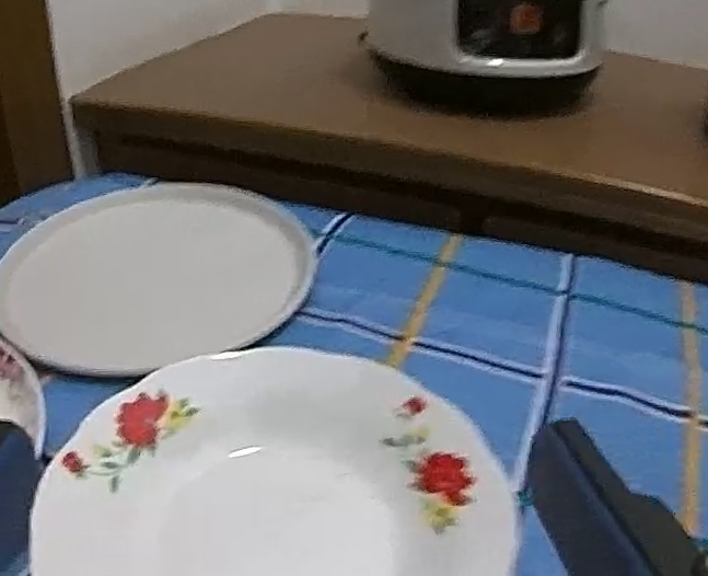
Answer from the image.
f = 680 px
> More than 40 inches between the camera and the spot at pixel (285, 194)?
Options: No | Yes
No
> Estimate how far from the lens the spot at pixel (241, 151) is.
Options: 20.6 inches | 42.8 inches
20.6 inches
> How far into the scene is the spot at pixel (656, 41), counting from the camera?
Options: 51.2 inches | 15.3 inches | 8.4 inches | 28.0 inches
28.0 inches
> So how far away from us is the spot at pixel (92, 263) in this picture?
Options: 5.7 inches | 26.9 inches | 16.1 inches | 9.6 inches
16.1 inches
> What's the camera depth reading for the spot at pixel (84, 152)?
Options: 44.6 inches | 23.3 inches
23.3 inches
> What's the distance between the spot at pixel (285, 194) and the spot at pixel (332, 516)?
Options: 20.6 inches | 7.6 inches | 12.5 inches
12.5 inches
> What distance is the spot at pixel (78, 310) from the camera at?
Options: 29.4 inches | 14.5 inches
14.5 inches
